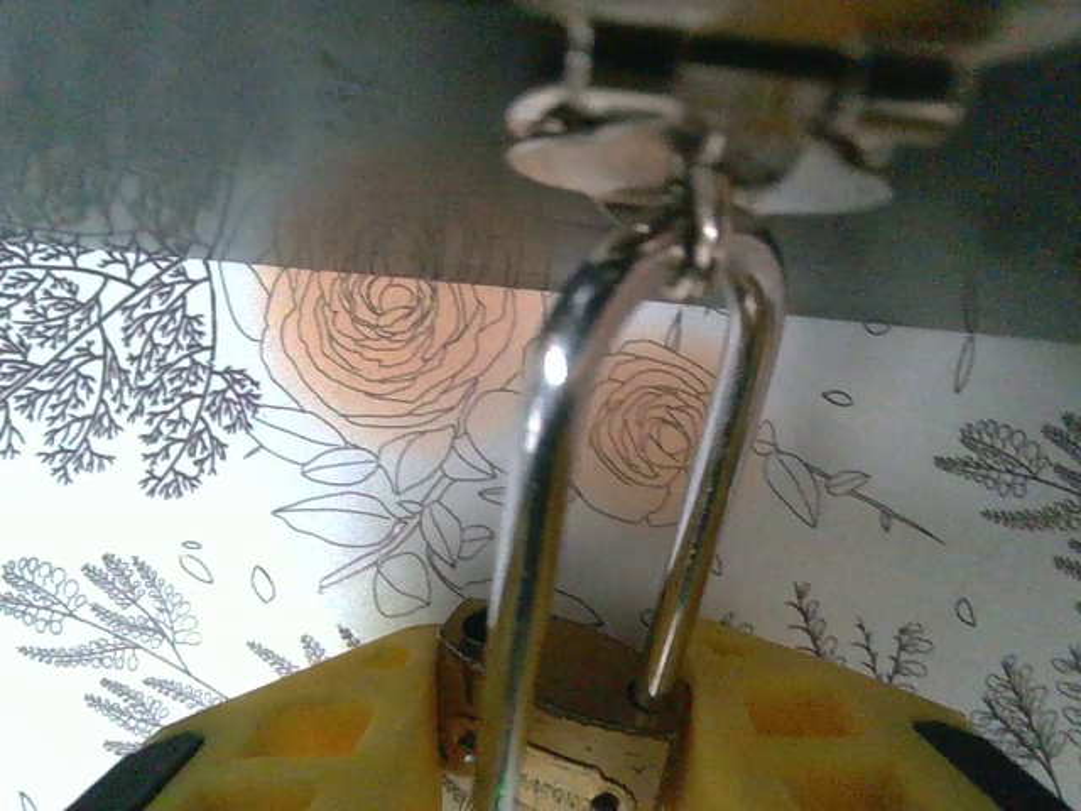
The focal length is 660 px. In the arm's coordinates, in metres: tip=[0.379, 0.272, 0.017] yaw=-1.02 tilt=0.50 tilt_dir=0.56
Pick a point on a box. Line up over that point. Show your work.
Box: pixel (255, 137)
Spot straight below the gripper: (553, 656)
Gap right in the picture ≈ -0.026 m
Gap up in the picture ≈ 0.058 m
Picture right, in the arm's axes = (cos(yaw), sin(yaw)) = (cos(-1.02), sin(-1.02)) = (0.523, -0.852)
Picture up, in the arm's axes = (-sin(yaw), cos(yaw)) = (0.852, 0.523)
Move = gap right · picture right + gap up · picture up = -0.026 · (0.523, -0.852) + 0.058 · (0.852, 0.523) = (0.036, 0.052) m
New position = tip + move = (0.379, 0.272) + (0.036, 0.052) = (0.415, 0.324) m
Distance to move = √(0.036² + 0.052²) = 0.063 m
Lined up to begin with (within 0.02 m)? 0.063 ≥ 0.02, so no
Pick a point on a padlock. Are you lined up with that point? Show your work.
Padlock: pixel (566, 735)
Spot straight below the gripper: (553, 656)
Gap right in the picture ≈ 0.001 m
Gap up in the picture ≈ -0.002 m
Picture right, in the arm's axes = (cos(yaw), sin(yaw)) = (cos(-1.02), sin(-1.02)) = (0.523, -0.852)
Picture up, in the arm's axes = (-sin(yaw), cos(yaw)) = (0.852, 0.523)
Move = gap right · picture right + gap up · picture up = 0.001 · (0.523, -0.852) + (-0.002) · (0.852, 0.523) = (-0.001, -0.002) m
New position = tip + move = (0.379, 0.272) + (-0.001, -0.002) = (0.378, 0.270) m
Distance to move = √((-0.001)² + (-0.002)²) = 0.002 m
Lined up (within 0.02 m)? 0.002 < 0.02, so yes
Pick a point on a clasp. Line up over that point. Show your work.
Clasp: pixel (710, 161)
Spot straight below the gripper: (553, 656)
Gap right in the picture ≈ 0.014 m
Gap up in the picture ≈ 0.053 m
Picture right, in the arm's axes = (cos(yaw), sin(yaw)) = (cos(-1.02), sin(-1.02)) = (0.523, -0.852)
Picture up, in the arm's axes = (-sin(yaw), cos(yaw)) = (0.852, 0.523)
Move = gap right · picture right + gap up · picture up = 0.014 · (0.523, -0.852) + 0.053 · (0.852, 0.523) = (0.052, 0.016) m
New position = tip + move = (0.379, 0.272) + (0.052, 0.016) = (0.431, 0.288) m
Distance to move = √(0.052² + 0.016²) = 0.054 m
Lined up to begin with (within 0.02 m)? 0.054 ≥ 0.02, so no
